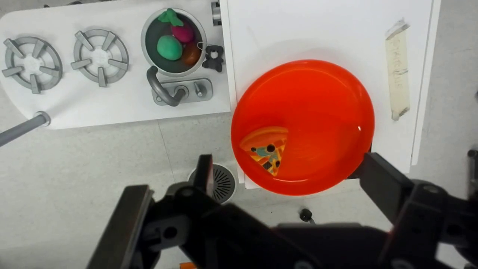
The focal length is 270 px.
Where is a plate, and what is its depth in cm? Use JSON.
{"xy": [307, 98], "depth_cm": 35.1}
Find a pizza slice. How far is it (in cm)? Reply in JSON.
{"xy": [263, 144], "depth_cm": 35.9}
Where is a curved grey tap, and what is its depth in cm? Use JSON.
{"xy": [171, 100], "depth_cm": 58.5}
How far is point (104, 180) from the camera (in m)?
1.30
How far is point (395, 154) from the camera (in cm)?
38.4
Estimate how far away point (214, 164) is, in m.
1.29
